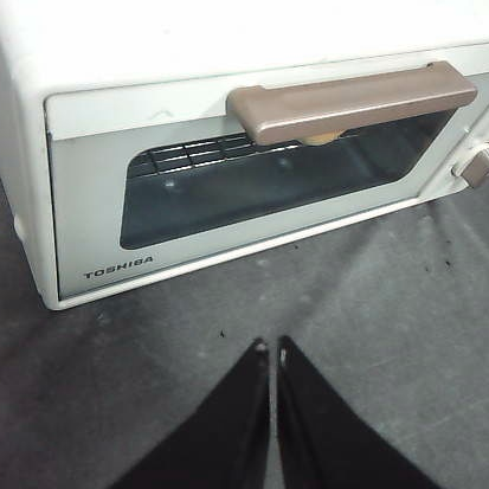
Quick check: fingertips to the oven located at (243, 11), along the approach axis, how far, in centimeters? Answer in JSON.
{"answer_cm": 14.5}
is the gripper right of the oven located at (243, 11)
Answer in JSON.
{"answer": true}
